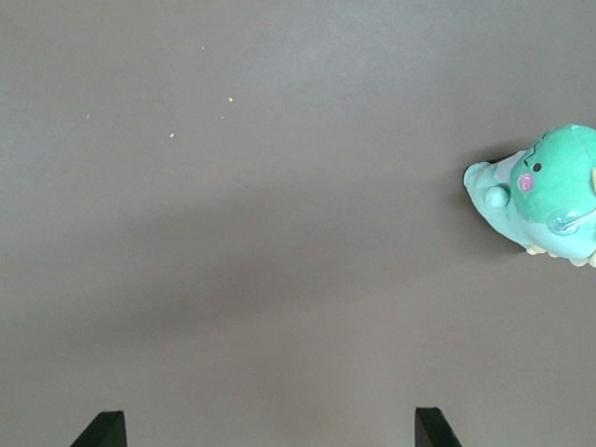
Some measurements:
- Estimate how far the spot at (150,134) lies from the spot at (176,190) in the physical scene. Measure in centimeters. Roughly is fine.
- 7 cm
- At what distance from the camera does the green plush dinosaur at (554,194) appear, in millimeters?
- 426 mm
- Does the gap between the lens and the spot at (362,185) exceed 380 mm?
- Yep
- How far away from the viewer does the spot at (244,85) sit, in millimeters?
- 566 mm
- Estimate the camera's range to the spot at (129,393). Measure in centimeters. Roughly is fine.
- 65 cm
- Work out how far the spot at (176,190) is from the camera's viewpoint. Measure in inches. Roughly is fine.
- 23 in
